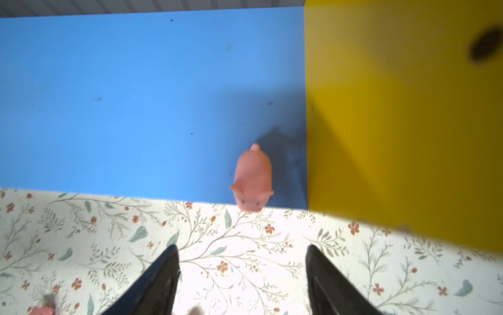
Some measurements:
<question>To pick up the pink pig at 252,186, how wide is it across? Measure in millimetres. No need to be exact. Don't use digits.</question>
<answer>twenty-nine millimetres</answer>
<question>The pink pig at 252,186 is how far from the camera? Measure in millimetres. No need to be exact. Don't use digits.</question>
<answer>one hundred thirty-two millimetres</answer>
